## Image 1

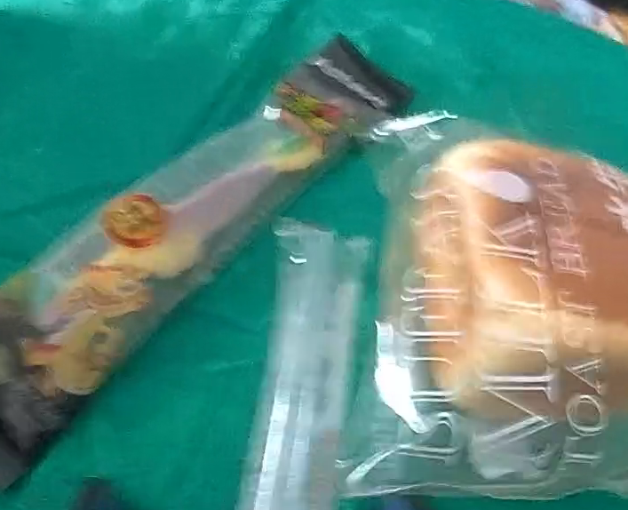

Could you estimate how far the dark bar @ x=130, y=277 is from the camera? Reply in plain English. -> 13.9cm from the camera.
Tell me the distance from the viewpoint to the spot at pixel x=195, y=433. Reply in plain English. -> That's 12.5cm.
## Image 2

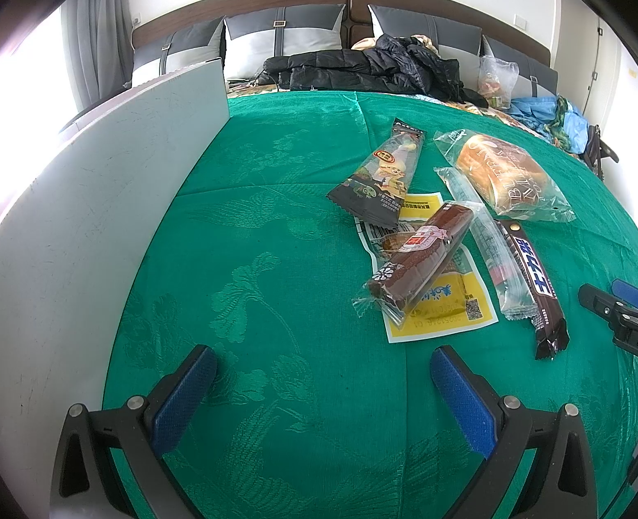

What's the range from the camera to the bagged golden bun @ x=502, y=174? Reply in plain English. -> Its depth is about 15.2cm.
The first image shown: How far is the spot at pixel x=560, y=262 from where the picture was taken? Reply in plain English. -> 11.5cm from the camera.
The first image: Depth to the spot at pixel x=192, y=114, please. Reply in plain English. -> It's roughly 21.4cm from the lens.
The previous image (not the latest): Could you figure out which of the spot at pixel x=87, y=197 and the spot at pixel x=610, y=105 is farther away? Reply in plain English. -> The spot at pixel x=610, y=105 is farther.
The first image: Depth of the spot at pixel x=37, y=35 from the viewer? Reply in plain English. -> It's roughly 26.7cm from the lens.
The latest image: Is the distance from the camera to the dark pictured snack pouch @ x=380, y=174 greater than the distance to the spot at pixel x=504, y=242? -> Yes
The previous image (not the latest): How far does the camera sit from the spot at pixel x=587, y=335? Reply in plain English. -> Depth: 10.4cm.
